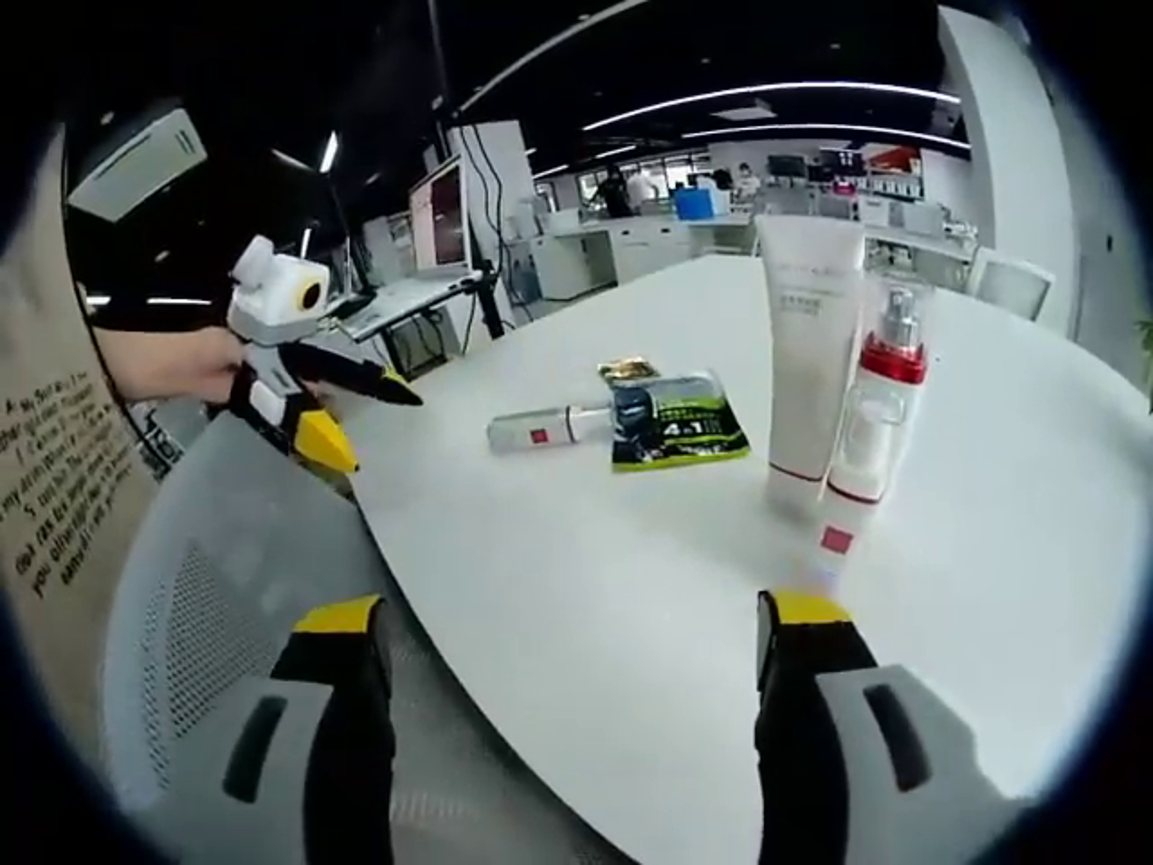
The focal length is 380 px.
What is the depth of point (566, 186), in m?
4.772
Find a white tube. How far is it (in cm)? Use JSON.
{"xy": [815, 256], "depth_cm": 14.7}
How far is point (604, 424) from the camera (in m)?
0.357
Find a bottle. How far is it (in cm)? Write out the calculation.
Pixel: (546, 427)
Edges: (488, 435), (611, 419)
Size in pixels = sqrt((611 - 488)^2 + (435 - 419)^2) = 124 px
Real size ≈ 12.1 cm
Depth = focal length * real size / size in pixels = 380 * 12.1 / 124 = 37.1 cm
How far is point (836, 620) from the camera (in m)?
0.073
